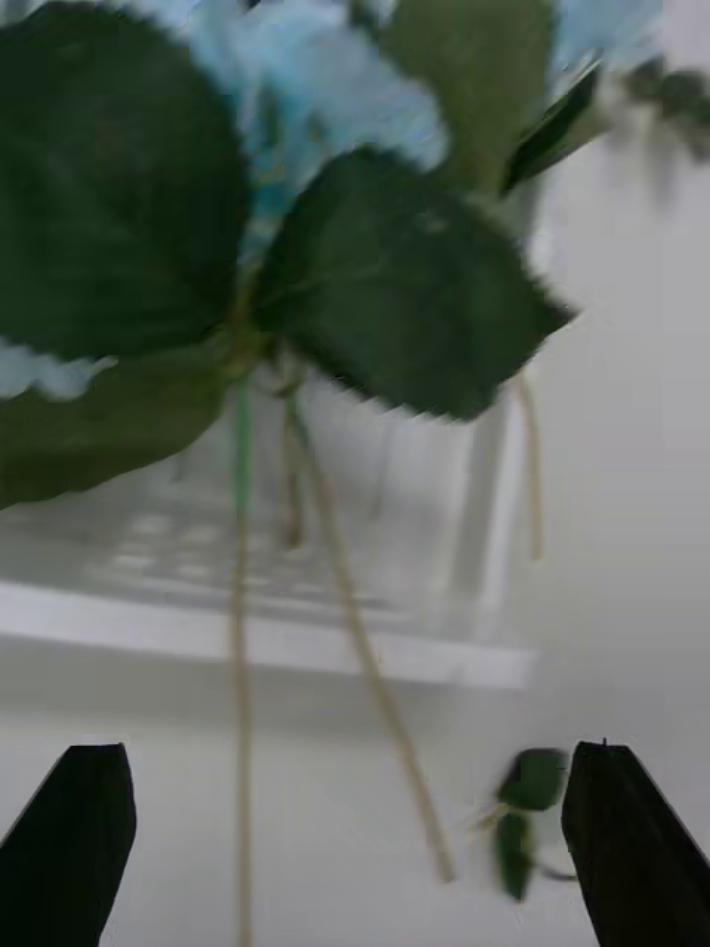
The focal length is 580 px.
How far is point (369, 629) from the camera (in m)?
0.33
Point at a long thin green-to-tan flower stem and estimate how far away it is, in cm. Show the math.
Location: (437, 844)
Edge pixels: (290, 412), (446, 883)
Apparent size = sqrt((446 - 290)^2 + (883 - 412)^2) = 496 px
True size: about 28.8 cm
Distance = focal length * true size / apparent size = 580 * 28.8 / 496 = 33.7 cm
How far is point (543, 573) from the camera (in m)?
0.36
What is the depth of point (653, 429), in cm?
39.2
